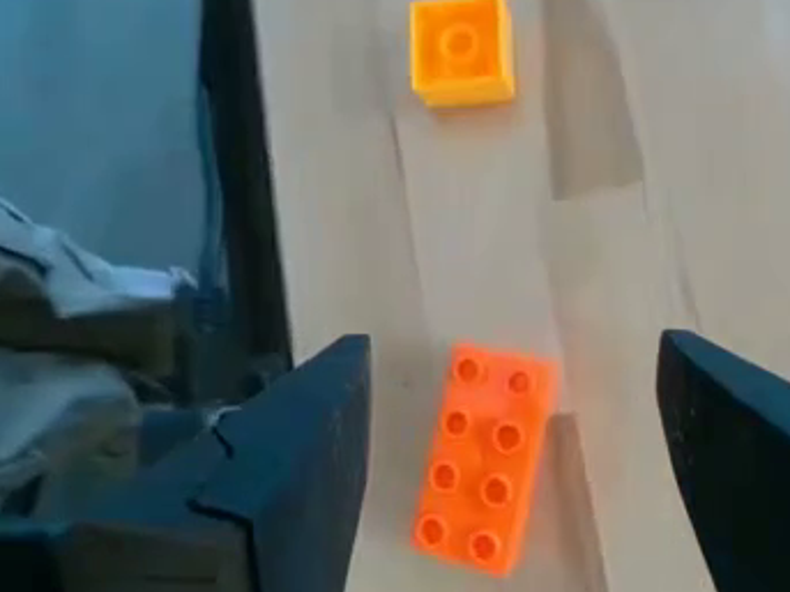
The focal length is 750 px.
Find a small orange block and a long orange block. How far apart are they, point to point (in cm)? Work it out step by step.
Small orange block: at (461, 49), depth ≈ 24.5 cm
Long orange block: at (482, 457), depth ≈ 21.8 cm
Gap across the image ≈ 12.6 cm
Depth gap = 24.5 − 21.8 = 2.7 cm
Distance = √(gap across the image² + depth gap²) = √(12.6² + 2.7²) = 12.9 cm
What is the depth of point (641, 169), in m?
0.24
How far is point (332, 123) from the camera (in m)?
0.27
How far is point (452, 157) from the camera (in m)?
0.26
